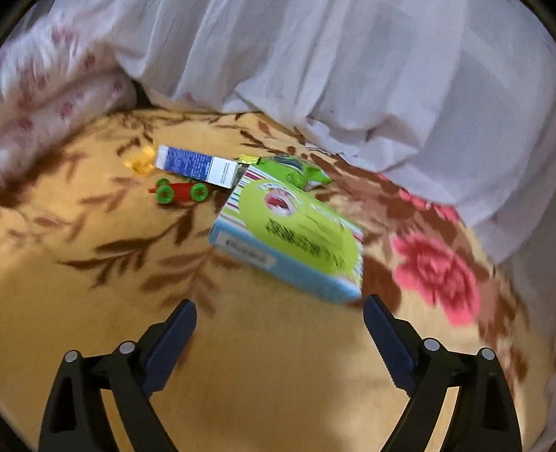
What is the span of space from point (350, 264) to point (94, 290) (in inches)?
8.95

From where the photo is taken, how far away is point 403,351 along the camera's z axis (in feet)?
0.213

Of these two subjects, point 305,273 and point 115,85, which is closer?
point 305,273

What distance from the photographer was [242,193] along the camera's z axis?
0.188 metres

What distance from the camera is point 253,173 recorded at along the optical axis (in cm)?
20.9

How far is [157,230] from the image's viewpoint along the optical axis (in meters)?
0.210

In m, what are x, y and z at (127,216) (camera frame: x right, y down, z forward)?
(-0.166, -0.013, 0.211)

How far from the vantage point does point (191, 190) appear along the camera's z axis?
0.766 feet

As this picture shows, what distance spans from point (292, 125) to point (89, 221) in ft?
1.314

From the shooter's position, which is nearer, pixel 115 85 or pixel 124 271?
pixel 124 271

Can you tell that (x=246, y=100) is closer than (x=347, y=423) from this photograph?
No

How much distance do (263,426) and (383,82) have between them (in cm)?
51.1

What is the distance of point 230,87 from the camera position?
44.1 cm

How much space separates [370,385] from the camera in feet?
0.444

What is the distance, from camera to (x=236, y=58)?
37.2 cm

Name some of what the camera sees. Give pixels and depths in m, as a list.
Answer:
- green box (288, 237): 0.183 m
- red toy (178, 191): 0.226 m
- green packet (292, 169): 0.270 m
- yellow wrapper (140, 162): 0.246 m
- blue-and-white carton (199, 167): 0.241 m

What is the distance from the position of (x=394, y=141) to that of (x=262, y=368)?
0.465m

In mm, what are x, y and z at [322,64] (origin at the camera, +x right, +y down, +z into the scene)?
(80, -299, 332)
